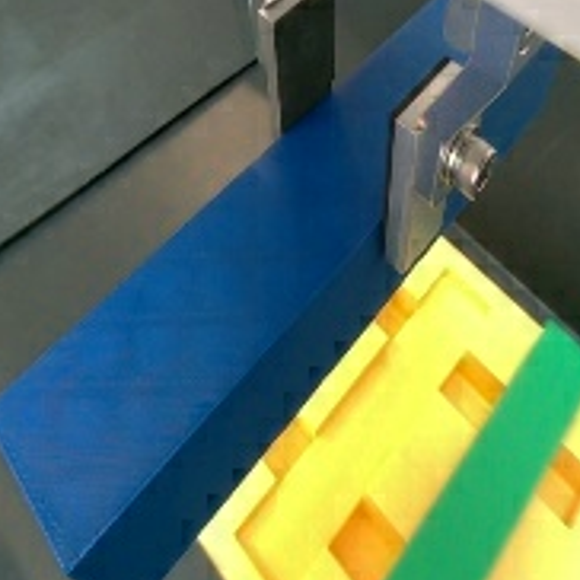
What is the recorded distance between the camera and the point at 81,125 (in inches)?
18.23

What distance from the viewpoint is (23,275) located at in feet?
1.408

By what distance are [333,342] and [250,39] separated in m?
0.451

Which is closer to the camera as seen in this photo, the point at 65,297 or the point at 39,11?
the point at 65,297

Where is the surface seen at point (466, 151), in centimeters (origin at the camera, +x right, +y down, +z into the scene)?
(4.2, -2.5, 11.5)

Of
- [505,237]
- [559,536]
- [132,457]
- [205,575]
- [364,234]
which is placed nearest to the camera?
[132,457]

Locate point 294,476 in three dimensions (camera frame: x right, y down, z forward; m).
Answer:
(0.003, 0.085, 0.303)

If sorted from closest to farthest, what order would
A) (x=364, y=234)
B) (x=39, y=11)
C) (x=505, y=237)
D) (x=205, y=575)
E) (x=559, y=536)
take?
(x=364, y=234)
(x=559, y=536)
(x=205, y=575)
(x=505, y=237)
(x=39, y=11)

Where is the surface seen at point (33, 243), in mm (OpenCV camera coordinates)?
(-221, -30, 444)

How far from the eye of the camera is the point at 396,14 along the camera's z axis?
1.368ft

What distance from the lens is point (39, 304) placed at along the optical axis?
41.6 centimetres

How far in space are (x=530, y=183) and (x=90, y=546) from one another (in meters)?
0.366

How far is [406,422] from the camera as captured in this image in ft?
1.032

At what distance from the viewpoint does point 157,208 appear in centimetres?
45.7

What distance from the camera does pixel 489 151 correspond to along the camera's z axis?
11.3 centimetres

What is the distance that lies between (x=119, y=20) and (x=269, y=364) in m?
0.435

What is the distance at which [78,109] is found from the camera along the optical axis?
0.462 m

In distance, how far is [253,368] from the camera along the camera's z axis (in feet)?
0.394

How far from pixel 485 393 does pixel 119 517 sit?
0.282m

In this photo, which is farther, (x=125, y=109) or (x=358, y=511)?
(x=125, y=109)

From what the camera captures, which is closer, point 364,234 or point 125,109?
point 364,234

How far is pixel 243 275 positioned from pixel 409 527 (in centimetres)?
19.5

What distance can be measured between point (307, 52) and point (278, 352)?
0.225 ft
